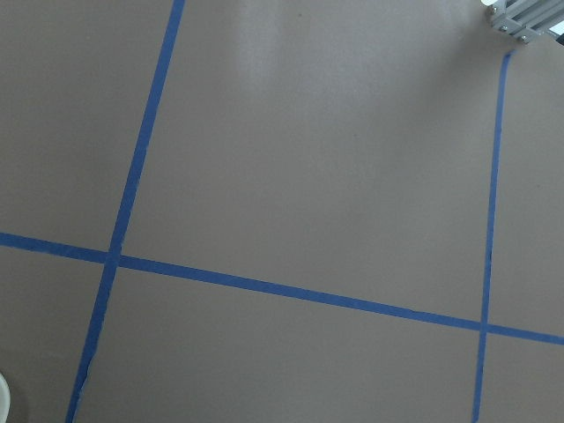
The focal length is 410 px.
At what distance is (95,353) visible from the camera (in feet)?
1.08

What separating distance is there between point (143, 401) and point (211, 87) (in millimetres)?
283

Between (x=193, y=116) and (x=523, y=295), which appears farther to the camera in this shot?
(x=523, y=295)

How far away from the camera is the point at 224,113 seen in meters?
0.39

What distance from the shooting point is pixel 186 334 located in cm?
35.5

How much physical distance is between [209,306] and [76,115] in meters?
0.20

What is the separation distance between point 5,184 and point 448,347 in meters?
0.45

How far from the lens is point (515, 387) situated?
470mm

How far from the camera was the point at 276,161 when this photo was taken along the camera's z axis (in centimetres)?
40.2

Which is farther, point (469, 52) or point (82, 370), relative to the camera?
point (469, 52)

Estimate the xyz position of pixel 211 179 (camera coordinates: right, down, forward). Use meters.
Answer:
(-0.065, -0.032, 0.379)

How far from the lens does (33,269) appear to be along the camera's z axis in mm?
322

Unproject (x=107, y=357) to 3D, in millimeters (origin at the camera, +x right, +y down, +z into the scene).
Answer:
(-142, 116, 332)

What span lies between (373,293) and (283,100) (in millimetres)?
218

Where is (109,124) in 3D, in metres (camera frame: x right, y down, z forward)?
(-0.149, -0.077, 0.354)

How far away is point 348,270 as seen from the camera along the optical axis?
0.41 metres

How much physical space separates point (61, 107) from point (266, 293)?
0.24 metres

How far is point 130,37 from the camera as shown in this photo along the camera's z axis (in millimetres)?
369

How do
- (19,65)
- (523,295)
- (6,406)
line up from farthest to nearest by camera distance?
(523,295), (19,65), (6,406)

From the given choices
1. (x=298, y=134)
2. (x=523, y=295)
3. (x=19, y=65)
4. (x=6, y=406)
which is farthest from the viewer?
(x=523, y=295)

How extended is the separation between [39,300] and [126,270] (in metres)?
0.07

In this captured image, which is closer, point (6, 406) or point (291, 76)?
point (6, 406)

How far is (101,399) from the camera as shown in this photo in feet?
1.07
